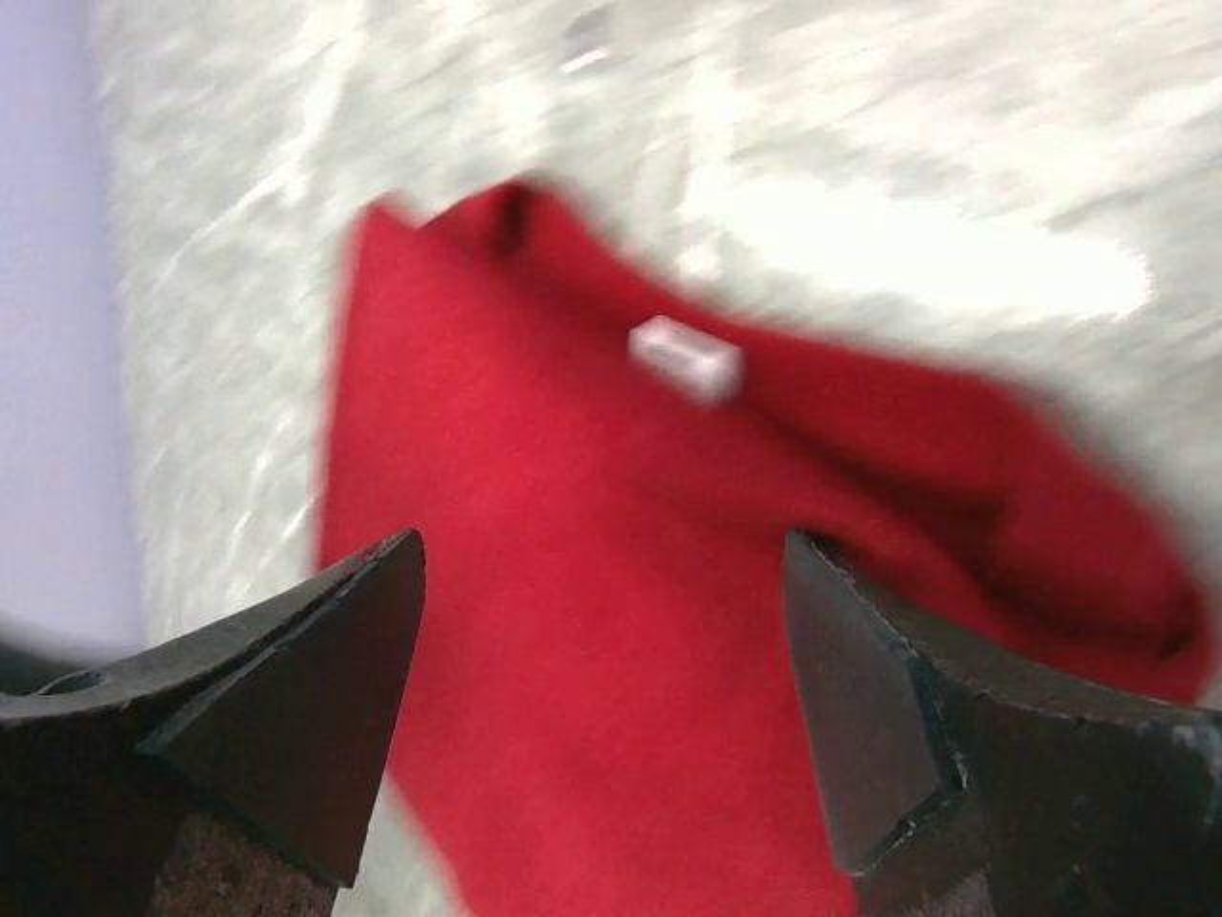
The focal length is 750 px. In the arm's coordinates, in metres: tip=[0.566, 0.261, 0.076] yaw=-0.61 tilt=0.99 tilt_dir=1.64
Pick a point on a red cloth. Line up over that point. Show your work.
Red cloth: at (600, 759)
Where the gripper would land: (678, 525)
Offset right in the picture ≈ -0.025 m
Offset up in the picture ≈ -0.067 m
Picture right, in the arm's axes = (cos(yaw), sin(yaw)) = (cos(-0.61), sin(-0.61)) = (0.820, -0.573)
Picture up, in the arm's axes = (-sin(yaw), cos(yaw)) = (0.573, 0.820)
Move = offset right × picture right + offset up × picture up = -0.025 × (0.820, -0.573) + (-0.067) × (0.573, 0.820) = (-0.059, -0.041) m
Goal = tip + move = (0.566, 0.261) + (-0.059, -0.041) = (0.507, 0.220) m
Length of the move = √((-0.059)² + (-0.041)²) = 0.072 m
Lined up before the move (within 0.02 m)? 0.072 ≥ 0.02, so no
